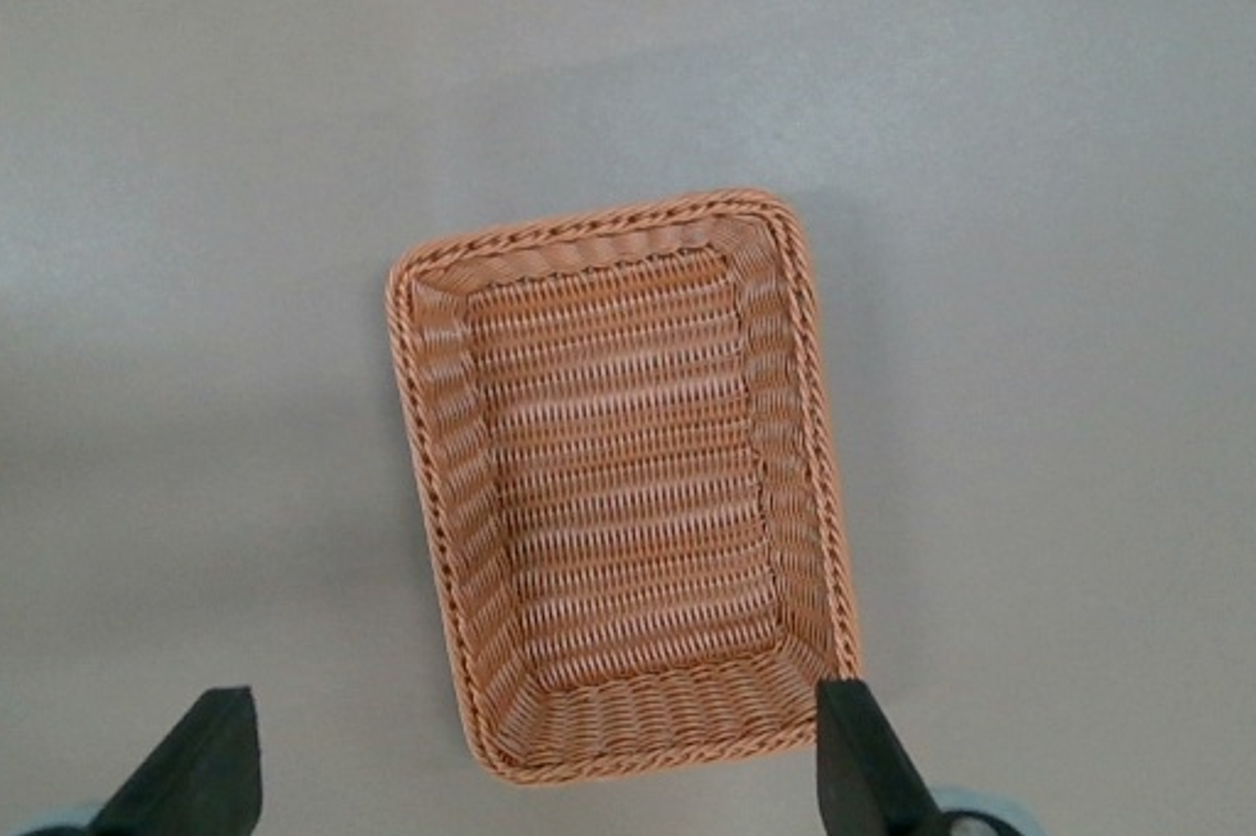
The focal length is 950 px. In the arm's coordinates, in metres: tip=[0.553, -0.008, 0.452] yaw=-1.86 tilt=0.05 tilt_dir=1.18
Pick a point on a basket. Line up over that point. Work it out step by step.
Basket: pixel (609, 368)
Where the gripper would land: (614, 371)
Error right in the image ≈ -0.002 m
Error up in the image ≈ 0.001 m
Image right, in the arm's axes = (cos(yaw), sin(yaw)) = (cos(-1.86), sin(-1.86)) = (-0.285, -0.958)
Image up, in the arm's axes = (-sin(yaw), cos(yaw)) = (0.958, -0.285)
Move = error right · image right + error up · image up = -0.002 · (-0.285, -0.958) + 0.001 · (0.958, -0.285) = (0.002, 0.002) m
New position = tip + move = (0.553, -0.008) + (0.002, 0.002) = (0.555, -0.006) m
Distance to move = √(0.002² + 0.002²) = 0.003 m
Lined up before moving (within 0.02 m)? 0.003 < 0.02, so yes
